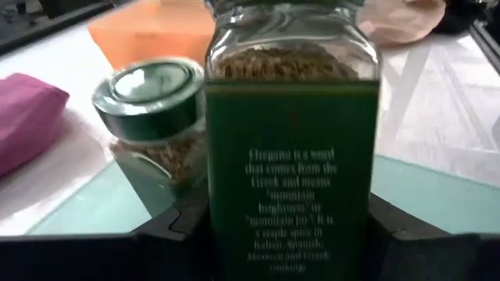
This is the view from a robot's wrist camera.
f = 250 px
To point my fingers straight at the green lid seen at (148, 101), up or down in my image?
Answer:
Up
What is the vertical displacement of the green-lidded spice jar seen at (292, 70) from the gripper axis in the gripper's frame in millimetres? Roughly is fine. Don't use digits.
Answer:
Up fifty-one millimetres
